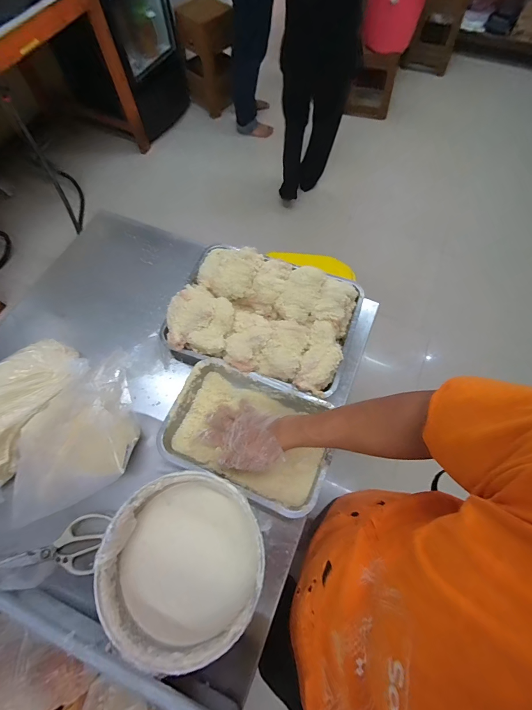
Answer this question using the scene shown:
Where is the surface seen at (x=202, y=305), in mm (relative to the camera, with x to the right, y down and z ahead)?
(-131, -102, 680)

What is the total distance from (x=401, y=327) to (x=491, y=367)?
53.5 centimetres

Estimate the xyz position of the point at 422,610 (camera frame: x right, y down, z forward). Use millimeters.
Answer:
(102, 165, 212)

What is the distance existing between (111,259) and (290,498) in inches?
27.57

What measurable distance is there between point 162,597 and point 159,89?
2.738 metres

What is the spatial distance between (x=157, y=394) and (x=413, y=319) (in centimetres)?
176.5

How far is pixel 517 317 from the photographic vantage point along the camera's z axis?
5.647ft

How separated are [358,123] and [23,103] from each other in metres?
2.011

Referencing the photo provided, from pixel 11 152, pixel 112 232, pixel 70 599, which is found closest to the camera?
pixel 70 599

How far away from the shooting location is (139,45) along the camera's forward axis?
2.002 meters

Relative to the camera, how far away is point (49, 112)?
201.1 cm

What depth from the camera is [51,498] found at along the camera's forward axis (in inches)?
19.35

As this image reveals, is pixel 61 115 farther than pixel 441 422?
Yes

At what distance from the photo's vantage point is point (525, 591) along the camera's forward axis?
0.558 ft

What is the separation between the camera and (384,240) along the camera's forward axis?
6.475 feet

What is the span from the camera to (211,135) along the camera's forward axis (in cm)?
240.5

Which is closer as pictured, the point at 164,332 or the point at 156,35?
the point at 164,332

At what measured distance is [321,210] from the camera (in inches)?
86.79

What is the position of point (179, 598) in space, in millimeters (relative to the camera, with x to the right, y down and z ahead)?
(-132, 371, 508)

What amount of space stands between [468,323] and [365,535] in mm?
1845

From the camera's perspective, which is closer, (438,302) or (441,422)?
(441,422)

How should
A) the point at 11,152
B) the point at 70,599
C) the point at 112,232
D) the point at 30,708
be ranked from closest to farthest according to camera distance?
the point at 30,708 → the point at 70,599 → the point at 112,232 → the point at 11,152

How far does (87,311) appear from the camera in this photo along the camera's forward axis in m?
0.773
